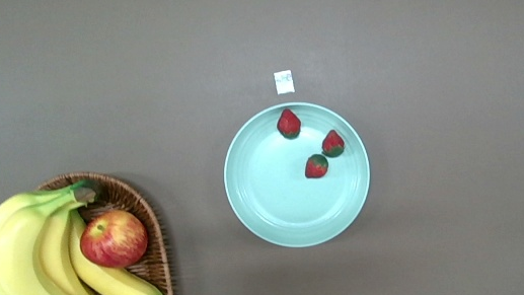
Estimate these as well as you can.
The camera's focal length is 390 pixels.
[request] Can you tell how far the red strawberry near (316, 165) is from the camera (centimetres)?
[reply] 52.7
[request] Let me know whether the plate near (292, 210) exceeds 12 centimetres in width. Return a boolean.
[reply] true
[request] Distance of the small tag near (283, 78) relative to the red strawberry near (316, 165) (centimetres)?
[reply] 13.1
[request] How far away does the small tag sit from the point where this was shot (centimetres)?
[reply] 54.5
